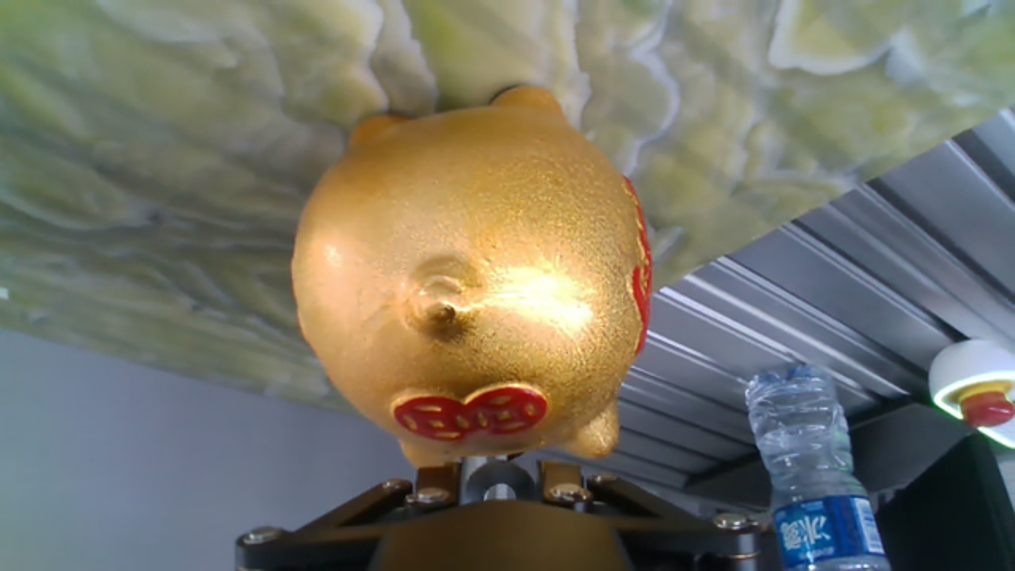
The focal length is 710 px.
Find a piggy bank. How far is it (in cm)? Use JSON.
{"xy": [473, 259], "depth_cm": 20.8}
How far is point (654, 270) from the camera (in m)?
0.384
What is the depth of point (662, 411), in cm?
55.4
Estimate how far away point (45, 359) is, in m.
0.494
